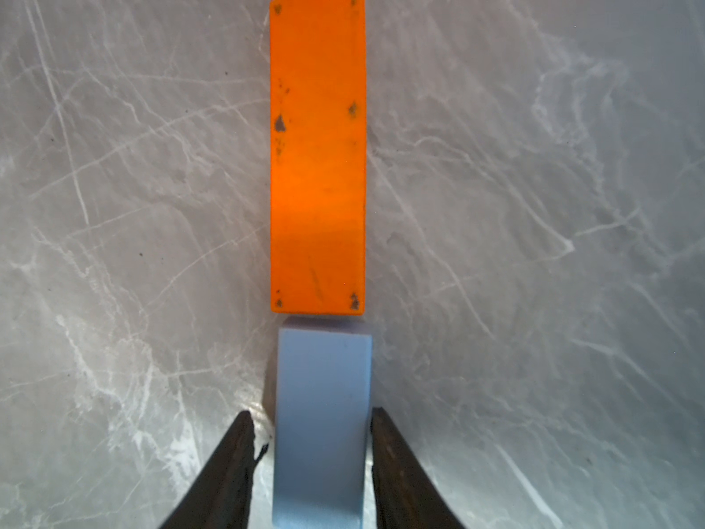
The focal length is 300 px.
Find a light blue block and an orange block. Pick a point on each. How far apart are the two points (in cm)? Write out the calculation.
Light blue block: at (323, 367), depth ≈ 8.9 cm
Orange block: at (317, 160), depth ≈ 8.8 cm
Difference across the image ≈ 5.7 cm
Depth difference = 8.9 − 8.8 = 0.1 cm
Straight-line distance = √(difference across the image² + depth difference²) = √(5.7² + 0.1²) = 5.7 cm
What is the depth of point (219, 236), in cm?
10.7
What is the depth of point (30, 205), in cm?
11.3
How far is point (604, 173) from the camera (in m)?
0.094
